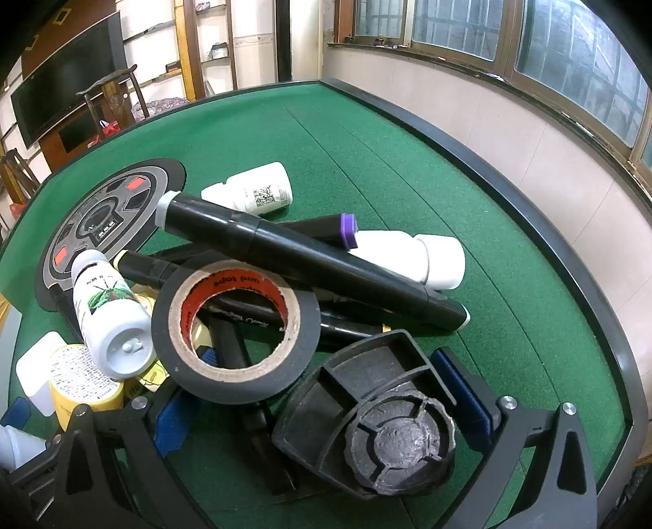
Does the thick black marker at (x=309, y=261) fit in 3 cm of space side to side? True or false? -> True.
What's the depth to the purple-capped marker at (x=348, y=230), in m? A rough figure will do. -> 0.09
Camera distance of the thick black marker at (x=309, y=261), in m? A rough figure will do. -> 0.09
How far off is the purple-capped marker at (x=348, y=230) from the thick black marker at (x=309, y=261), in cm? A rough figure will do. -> 2
